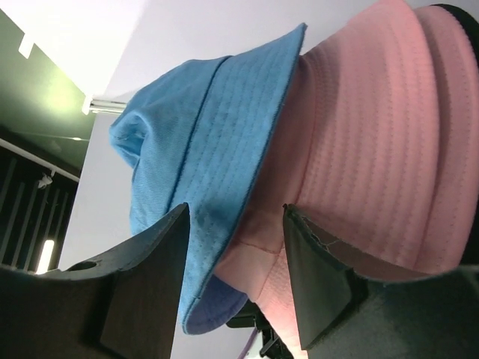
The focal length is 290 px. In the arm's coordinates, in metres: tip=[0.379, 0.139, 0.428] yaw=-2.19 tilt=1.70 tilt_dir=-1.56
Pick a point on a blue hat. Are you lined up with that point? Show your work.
Blue hat: at (191, 134)
Going straight down, the gripper lands at: (235, 213)
Offset right in the picture ≈ 0.040 m (measured parallel to the ground, though from here the point appears left of the landing spot)
Offset up in the picture ≈ 0.013 m
Picture right, in the arm's axes = (cos(yaw), sin(yaw)) = (cos(-2.19), sin(-2.19)) = (-0.580, -0.814)
Picture up, in the arm's axes = (-sin(yaw), cos(yaw)) = (0.814, -0.580)
Move = offset right * picture right + offset up * picture up = 0.040 * (-0.580, -0.814) + 0.013 * (0.814, -0.580) = (-0.013, -0.040) m
Target = tip + move = (0.379, 0.139) + (-0.013, -0.040) = (0.366, 0.099) m
Distance to move = sqrt((-0.013)^2 + (-0.040)^2) = 0.042 m
Lined up (within 0.02 m)? 0.042 >= 0.02, so no
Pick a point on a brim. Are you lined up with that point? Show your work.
Brim: at (250, 84)
Going straight down, the gripper lands at: (235, 213)
Offset right in the picture ≈ 0.070 m
Offset up in the picture ≈ 0.004 m
Picture right, in the arm's axes = (cos(yaw), sin(yaw)) = (cos(-2.19), sin(-2.19)) = (-0.580, -0.814)
Picture up, in the arm's axes = (-sin(yaw), cos(yaw)) = (0.814, -0.580)
Move = offset right * picture right + offset up * picture up = 0.070 * (-0.580, -0.814) + 0.004 * (0.814, -0.580) = (-0.037, -0.059) m
Target = tip + move = (0.379, 0.139) + (-0.037, -0.059) = (0.342, 0.080) m
Distance to move = sqrt((-0.037)^2 + (-0.059)^2) = 0.070 m
Lined up (within 0.02 m)? 0.070 >= 0.02, so no
